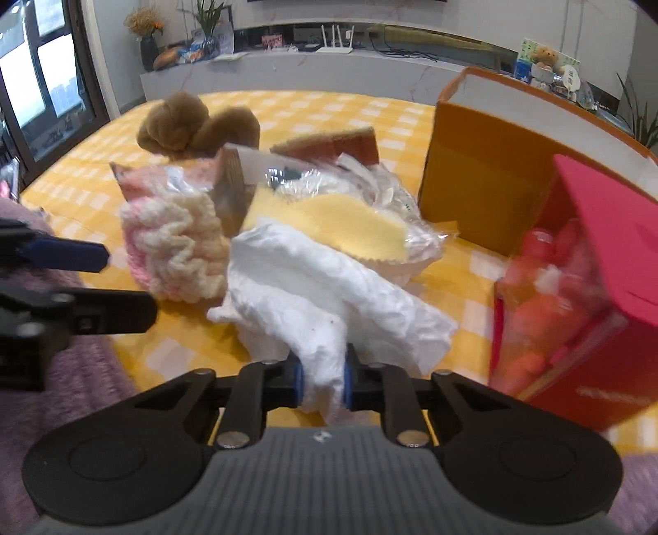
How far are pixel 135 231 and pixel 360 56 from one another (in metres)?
1.68

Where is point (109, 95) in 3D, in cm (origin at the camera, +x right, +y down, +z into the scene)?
(-184.5, -156.0, 179.9)

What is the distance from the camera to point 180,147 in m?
0.25

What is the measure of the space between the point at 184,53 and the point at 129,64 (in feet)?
2.15

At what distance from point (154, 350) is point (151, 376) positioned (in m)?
0.02

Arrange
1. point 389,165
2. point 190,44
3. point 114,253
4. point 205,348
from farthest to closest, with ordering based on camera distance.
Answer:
point 190,44 → point 389,165 → point 114,253 → point 205,348

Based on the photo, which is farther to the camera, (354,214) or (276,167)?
(276,167)

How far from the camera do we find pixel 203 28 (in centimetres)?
150.3

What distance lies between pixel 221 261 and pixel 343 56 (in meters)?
1.69

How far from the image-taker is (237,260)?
0.13 m

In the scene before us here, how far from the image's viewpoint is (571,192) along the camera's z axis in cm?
11.2

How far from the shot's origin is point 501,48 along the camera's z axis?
1.17 m

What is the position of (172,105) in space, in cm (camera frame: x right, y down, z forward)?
(-13.6, -15.4, 21.9)

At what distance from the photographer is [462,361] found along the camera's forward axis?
0.605 feet

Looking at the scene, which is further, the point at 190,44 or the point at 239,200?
the point at 190,44

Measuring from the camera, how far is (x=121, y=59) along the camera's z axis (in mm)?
1680

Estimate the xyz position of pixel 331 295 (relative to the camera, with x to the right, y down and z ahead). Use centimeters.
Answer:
(0.2, 0.6, 12.0)

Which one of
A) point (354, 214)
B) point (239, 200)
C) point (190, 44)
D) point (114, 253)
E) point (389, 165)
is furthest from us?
point (190, 44)

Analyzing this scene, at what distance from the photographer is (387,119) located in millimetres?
418

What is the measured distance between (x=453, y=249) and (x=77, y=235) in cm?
41.4

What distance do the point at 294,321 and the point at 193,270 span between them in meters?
0.11

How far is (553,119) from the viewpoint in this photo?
27.9 cm

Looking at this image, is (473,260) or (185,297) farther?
(473,260)
